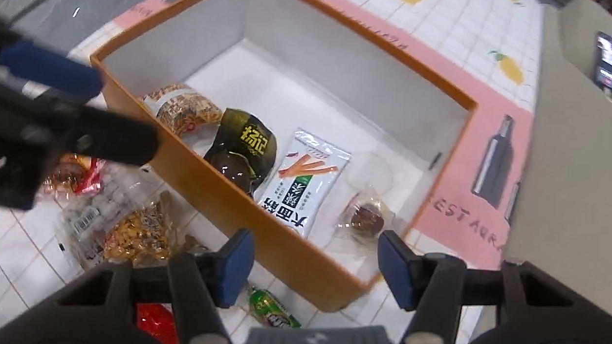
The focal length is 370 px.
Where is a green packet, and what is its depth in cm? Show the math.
Position in the image: (243, 153)
Edge pixels: (217, 130), (271, 169)
Apparent size = √((271 − 217)² + (169 − 130)²) = 67 px
Actual size ≈ 6.4 cm
Depth = focal length × actual size / apparent size = 370 × 6.4 / 67 = 35.3 cm
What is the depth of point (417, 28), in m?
0.56
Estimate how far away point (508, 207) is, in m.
0.41
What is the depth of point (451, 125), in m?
0.35
